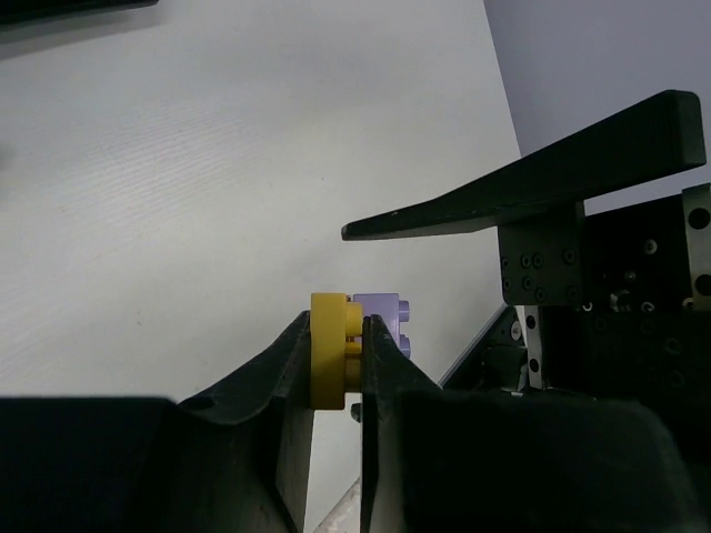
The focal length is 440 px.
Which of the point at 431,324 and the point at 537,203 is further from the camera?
the point at 431,324

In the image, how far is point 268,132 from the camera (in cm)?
37.0

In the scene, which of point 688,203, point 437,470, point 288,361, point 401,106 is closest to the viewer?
point 437,470

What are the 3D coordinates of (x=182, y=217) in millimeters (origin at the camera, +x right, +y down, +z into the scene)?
(-125, -42, 322)

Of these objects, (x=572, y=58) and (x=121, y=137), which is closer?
(x=121, y=137)

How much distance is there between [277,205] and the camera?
0.378 metres

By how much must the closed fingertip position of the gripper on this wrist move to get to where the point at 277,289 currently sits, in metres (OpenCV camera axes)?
(-0.059, -0.003, 0.230)

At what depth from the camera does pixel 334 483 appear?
42.8 cm

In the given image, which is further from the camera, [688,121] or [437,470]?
[688,121]

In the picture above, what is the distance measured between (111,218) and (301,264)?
161 millimetres

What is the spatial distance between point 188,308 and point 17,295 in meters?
0.105

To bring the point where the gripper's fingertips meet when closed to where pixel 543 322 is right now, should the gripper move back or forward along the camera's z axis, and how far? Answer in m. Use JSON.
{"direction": "forward", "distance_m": 0.042}

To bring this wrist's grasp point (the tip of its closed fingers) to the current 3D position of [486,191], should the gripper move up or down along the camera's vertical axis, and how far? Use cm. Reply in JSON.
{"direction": "up", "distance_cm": 4.6}

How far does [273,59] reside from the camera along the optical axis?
0.372 metres

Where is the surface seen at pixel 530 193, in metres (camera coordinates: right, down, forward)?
(0.061, -0.027, 0.148)

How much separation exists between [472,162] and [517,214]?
0.445 metres

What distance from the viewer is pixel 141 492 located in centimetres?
3.5

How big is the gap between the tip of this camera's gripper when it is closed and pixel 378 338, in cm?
3.5

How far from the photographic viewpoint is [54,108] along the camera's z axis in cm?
26.6

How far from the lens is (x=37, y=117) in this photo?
26.0cm

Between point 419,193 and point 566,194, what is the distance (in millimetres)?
373

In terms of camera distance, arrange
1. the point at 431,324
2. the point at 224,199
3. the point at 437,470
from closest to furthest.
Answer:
the point at 437,470
the point at 224,199
the point at 431,324

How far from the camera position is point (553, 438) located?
32mm

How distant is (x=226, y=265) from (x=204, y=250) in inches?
0.83

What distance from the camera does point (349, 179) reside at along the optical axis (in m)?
0.434

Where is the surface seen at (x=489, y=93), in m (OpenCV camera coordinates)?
(0.197, -0.256, 0.614)

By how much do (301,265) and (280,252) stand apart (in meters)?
0.026
